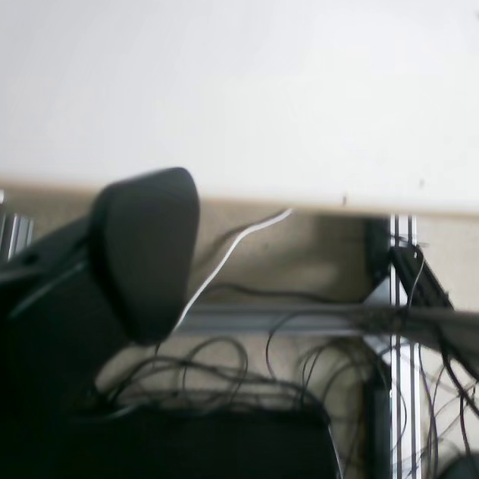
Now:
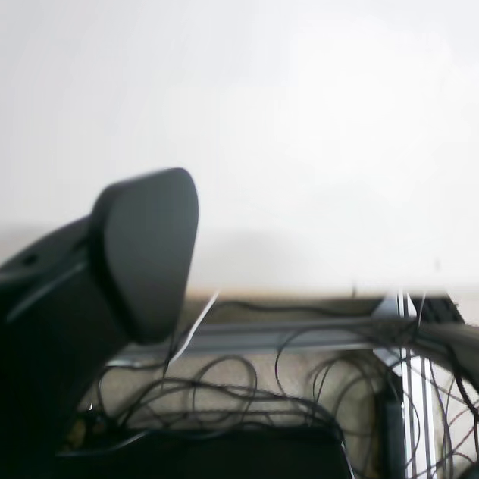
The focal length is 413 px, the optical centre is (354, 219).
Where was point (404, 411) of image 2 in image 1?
[391, 398]
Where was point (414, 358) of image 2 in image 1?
[404, 346]
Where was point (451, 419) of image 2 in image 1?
[438, 410]
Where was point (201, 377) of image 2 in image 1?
[192, 357]
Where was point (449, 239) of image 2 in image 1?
[441, 166]
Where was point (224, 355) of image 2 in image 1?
[216, 335]
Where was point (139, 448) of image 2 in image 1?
[128, 423]
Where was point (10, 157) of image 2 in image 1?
[35, 71]
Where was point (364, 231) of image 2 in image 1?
[363, 155]
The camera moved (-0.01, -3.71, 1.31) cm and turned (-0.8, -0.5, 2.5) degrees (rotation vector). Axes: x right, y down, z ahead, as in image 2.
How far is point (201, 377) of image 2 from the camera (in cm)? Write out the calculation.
Match in image 1: (192, 357)
Lens distortion: small
Without the rotation = (192, 357) rotated by (0.8, 0.5, -2.5) degrees = (203, 357)
Disparity in y = 357 − 377 = -20 px
Pixels from centre = 357 − 219 = 138 px
Depth = (focal length × move down − pixels from centre × move ahead) / disparity = (413 × (-3.71) − 138 × 1.31) / (-20) = (-1532.23 − 180.78) / (-20) = -1713.01 / (-20) = 85.7 cm
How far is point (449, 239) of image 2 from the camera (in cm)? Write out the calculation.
Match in image 1: (441, 166)
Lens distortion: small
Without the rotation = (441, 166) rotated by (0.8, 0.5, -2.5) degrees = (442, 156)
Disparity in y = 156 − 239 = -83 px
Pixels from centre = 156 − 219 = -63 px
Depth = (focal length × move down − pixels from centre × move ahead) / disparity = (413 × (-3.71) − (-63) × 1.31) / (-83) = (-1532.23 − (-82.53)) / (-83) = -1449.7 / (-83) = 17.5 cm
